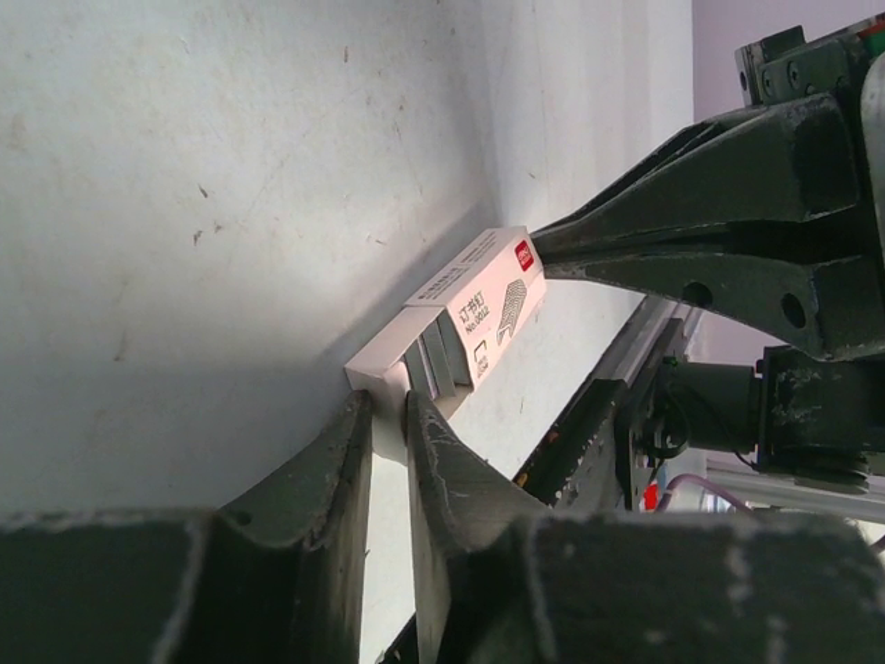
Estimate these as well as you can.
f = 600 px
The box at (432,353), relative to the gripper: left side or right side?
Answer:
right
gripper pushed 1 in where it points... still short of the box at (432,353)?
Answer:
no
